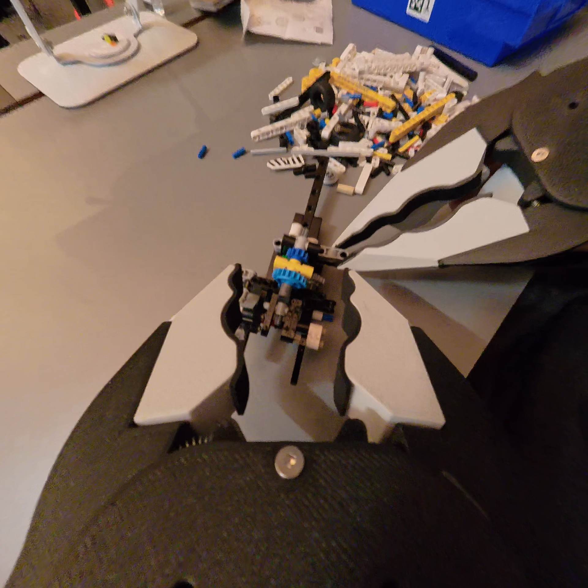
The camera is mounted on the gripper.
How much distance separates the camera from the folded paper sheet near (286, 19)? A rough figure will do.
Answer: roughly 36cm
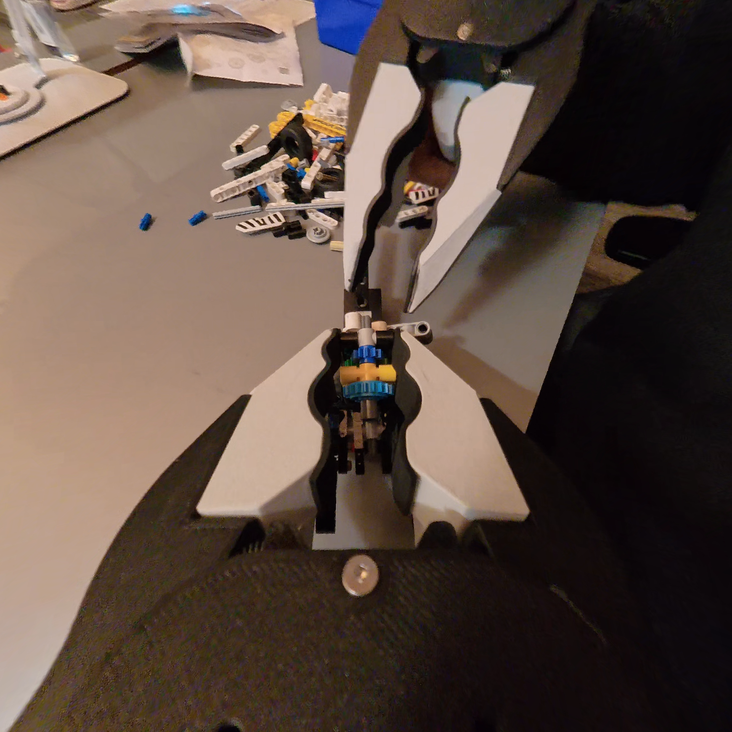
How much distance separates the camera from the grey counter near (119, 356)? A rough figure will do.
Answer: roughly 20cm
